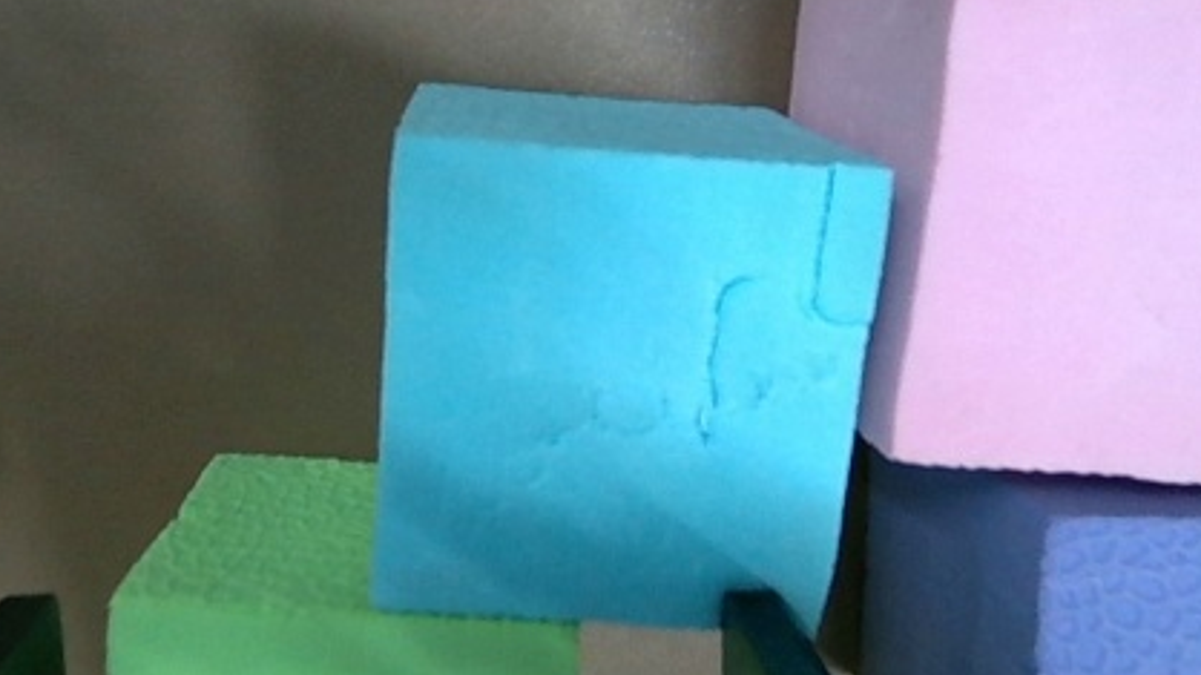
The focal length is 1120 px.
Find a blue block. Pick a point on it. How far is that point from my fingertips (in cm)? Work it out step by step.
Where the fingertips would meet: at (392, 604), depth ~ 16.4 cm
Blue block: at (636, 282), depth ~ 13.3 cm
Ahead = object depth - fingertip depth = 13.3 - 16.4 = -3.1 cm
Right of the fingertips ~ 3.1 cm
Down from the fingertips ~ -5.0 cm
Total distance = sqrt(ahead**2 + right**2 + down**2) = sqrt((-3.1)**2 + 3.1**2 + (-5.0)**2) = 6.6 cm
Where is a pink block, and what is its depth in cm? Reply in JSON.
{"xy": [1127, 145], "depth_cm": 13.0}
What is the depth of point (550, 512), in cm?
13.7
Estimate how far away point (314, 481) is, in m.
0.182
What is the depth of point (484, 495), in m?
0.137
